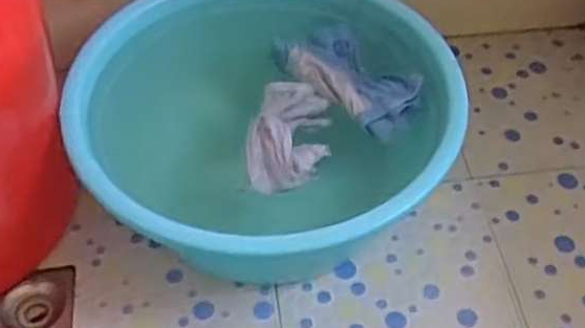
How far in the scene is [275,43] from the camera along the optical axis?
971 mm

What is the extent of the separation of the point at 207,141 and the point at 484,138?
40.4 cm

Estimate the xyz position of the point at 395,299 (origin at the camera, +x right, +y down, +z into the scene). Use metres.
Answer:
(0.128, 0.167, 0.915)

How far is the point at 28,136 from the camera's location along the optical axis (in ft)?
2.66

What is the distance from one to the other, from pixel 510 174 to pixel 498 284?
183 mm

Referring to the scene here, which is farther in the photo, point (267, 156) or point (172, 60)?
point (172, 60)

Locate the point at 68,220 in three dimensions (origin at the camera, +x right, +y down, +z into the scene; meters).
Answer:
(-0.293, 0.074, 0.994)

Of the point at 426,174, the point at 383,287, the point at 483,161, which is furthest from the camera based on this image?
the point at 483,161

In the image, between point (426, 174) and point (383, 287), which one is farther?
point (383, 287)

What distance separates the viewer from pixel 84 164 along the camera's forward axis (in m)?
0.82

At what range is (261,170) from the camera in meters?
0.85

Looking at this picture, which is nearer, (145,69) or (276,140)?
(276,140)

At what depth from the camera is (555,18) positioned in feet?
3.72

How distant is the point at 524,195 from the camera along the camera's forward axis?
101.0 cm

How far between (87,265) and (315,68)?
383 millimetres

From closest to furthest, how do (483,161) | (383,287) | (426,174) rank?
(426,174) < (383,287) < (483,161)

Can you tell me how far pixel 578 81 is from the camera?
3.589 feet

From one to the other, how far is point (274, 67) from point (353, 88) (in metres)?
0.13

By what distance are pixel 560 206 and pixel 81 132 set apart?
62.7 centimetres

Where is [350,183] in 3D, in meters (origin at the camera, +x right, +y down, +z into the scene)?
(0.076, 0.026, 0.973)

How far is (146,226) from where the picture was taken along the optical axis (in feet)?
2.63

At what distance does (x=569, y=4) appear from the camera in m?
1.11

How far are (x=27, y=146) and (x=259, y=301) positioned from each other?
1.062 feet
